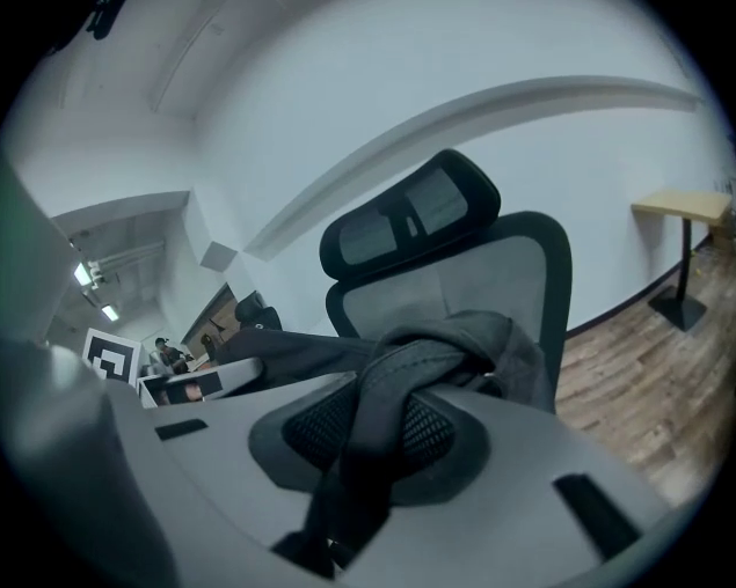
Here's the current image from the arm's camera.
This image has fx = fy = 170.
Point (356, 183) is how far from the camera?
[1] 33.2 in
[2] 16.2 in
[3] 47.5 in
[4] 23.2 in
[1] 33.2 in
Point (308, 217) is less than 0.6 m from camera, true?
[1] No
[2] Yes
[1] No
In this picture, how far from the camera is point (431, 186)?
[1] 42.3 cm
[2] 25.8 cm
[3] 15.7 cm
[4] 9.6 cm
[2] 25.8 cm
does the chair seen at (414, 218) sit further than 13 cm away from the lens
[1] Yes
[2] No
[1] Yes
